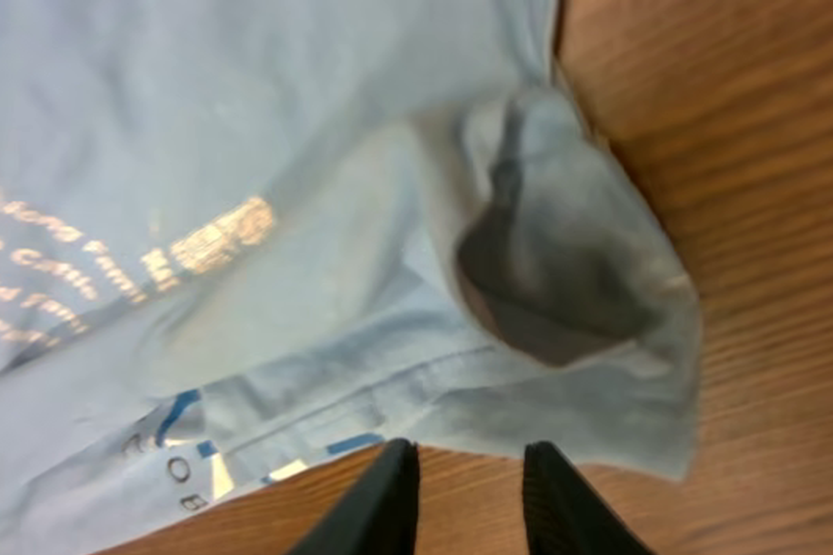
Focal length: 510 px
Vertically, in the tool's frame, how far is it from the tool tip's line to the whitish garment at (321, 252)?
0.7 cm up.
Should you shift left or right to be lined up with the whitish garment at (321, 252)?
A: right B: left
B
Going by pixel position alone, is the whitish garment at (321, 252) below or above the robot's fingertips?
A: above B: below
A
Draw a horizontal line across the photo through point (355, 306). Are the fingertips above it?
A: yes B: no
B
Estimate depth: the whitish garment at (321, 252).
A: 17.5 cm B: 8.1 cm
A
